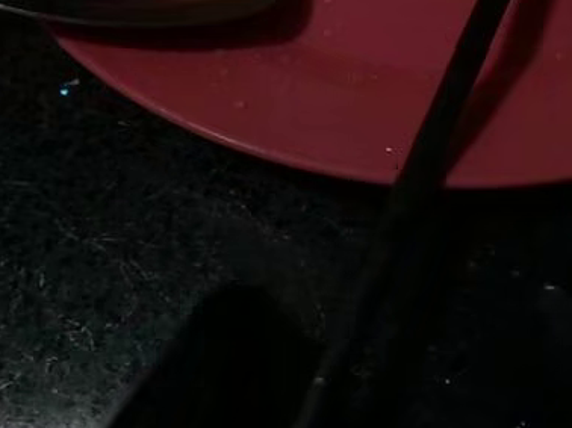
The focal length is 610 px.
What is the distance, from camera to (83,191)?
128 mm

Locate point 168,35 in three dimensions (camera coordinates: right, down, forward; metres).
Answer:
(-0.023, -0.036, 0.126)

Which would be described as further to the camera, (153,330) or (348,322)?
(153,330)

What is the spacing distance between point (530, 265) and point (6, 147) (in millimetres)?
109

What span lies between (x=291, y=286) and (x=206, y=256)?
0.018m

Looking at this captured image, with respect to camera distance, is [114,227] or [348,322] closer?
[348,322]

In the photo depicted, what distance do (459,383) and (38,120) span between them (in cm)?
10.1

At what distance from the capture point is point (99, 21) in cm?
11.9

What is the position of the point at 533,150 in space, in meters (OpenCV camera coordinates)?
(0.045, -0.012, 0.108)

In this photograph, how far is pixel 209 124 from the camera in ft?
0.364

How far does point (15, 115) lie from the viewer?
0.137 metres

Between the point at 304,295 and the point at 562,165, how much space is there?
0.171 ft

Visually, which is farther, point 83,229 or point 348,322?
point 83,229

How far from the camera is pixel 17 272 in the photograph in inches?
4.83

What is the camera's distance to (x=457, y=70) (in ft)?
0.355

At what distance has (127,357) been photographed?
0.373 ft

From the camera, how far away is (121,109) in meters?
0.135

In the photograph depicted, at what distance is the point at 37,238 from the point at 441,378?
0.082 metres

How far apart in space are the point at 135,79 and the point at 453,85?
5.8 cm

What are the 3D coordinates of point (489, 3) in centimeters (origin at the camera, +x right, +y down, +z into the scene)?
(3.6, -3.7, 10.6)

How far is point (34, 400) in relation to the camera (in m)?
0.113
